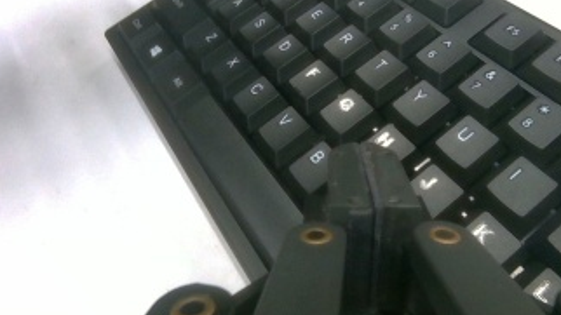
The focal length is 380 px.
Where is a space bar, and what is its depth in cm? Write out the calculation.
Location: (256, 201)
Edge pixels: (219, 192), (261, 164)
Apparent size = sqrt((261 - 219)**2 + (192 - 164)**2) = 50 px
Physical size ~ 1.6 cm
Distance = focal length * physical size / apparent size = 380 * 1.6 / 50 = 12.2 cm
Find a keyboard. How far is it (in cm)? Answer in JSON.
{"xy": [321, 44], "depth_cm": 14.4}
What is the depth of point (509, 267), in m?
0.092
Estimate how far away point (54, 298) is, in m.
0.131
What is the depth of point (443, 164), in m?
0.111
